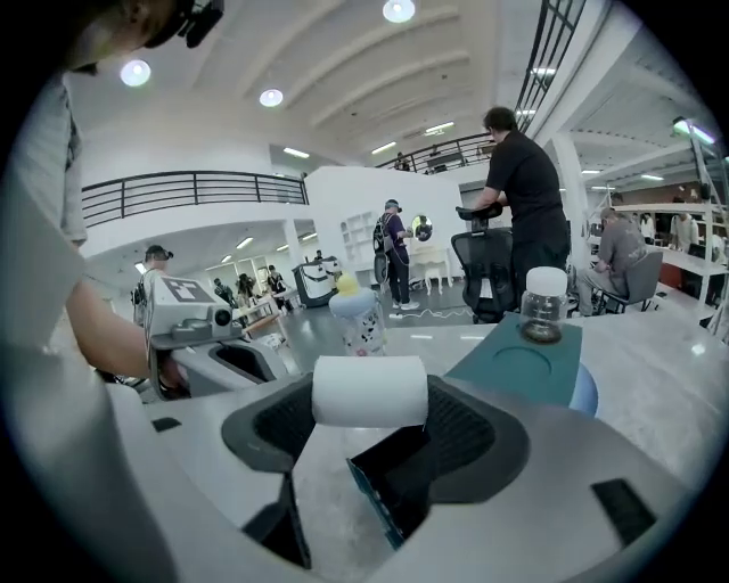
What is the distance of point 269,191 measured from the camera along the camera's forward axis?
3610 millimetres

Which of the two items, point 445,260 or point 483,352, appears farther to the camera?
point 445,260

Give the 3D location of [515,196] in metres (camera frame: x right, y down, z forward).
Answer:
(0.851, -0.554, 0.730)

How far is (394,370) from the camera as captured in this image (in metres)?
0.089

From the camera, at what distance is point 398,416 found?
78 mm

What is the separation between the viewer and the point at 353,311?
11.13 inches

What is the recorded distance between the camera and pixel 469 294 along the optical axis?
57.68 inches

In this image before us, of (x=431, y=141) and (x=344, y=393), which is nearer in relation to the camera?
(x=344, y=393)

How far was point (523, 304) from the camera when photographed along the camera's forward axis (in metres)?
0.230

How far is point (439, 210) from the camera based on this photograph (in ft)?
10.716

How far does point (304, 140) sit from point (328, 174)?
5.464 ft

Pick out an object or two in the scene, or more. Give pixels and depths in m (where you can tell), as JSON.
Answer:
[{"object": "open drawer", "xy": [399, 479]}, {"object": "white cylinder", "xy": [370, 392], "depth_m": 0.082}]

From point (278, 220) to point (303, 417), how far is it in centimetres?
474.9

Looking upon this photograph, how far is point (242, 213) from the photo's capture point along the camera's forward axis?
122.02 inches

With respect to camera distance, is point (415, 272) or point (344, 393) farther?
point (415, 272)

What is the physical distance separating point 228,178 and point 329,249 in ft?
9.872

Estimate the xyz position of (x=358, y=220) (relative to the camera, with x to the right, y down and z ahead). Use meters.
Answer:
(-0.228, -1.729, 3.929)

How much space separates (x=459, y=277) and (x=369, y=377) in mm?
3802
